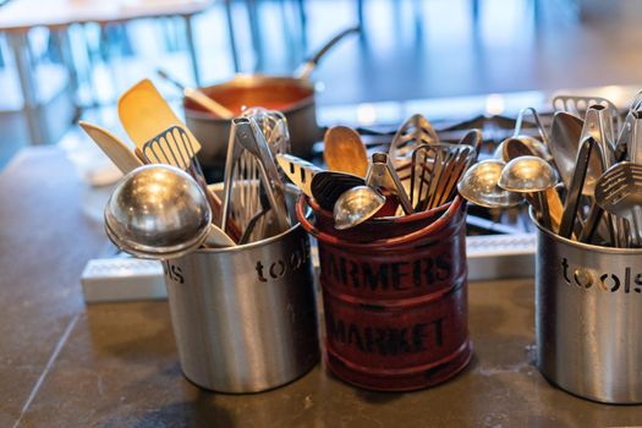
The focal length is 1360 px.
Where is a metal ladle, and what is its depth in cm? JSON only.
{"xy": [160, 214], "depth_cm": 120.4}
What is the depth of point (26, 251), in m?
1.89
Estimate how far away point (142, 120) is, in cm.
142.2
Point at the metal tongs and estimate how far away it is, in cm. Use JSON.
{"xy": [252, 181], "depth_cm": 150.5}
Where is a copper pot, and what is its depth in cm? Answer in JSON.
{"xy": [265, 98], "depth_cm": 215.3}
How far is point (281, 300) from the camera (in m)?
1.43
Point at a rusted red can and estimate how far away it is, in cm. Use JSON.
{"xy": [395, 297], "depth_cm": 138.5}
